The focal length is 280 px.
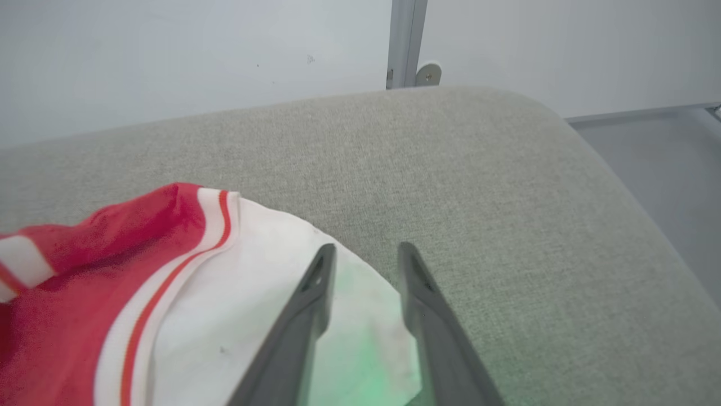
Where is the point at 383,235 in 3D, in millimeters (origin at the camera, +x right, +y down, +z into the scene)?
(15, 22, 180)

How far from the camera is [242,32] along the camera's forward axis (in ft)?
0.98

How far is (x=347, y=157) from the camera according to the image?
0.22 m

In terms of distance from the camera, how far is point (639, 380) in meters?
0.14

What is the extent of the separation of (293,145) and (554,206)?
208 millimetres

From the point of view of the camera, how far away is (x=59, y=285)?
15.7 centimetres

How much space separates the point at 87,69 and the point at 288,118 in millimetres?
237

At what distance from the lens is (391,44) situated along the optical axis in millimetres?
373

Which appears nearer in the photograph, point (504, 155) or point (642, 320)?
point (642, 320)

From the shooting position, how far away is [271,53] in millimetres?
323

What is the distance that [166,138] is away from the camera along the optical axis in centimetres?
23.5

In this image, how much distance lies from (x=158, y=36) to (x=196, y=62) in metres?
0.04

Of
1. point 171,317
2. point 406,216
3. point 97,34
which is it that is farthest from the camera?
point 97,34

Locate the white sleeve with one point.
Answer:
[253,293]

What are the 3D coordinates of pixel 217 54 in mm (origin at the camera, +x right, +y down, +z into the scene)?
(-160, -166, 308)

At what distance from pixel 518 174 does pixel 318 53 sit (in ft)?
0.88

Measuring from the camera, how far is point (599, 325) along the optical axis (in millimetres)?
156

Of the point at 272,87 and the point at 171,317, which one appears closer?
the point at 171,317
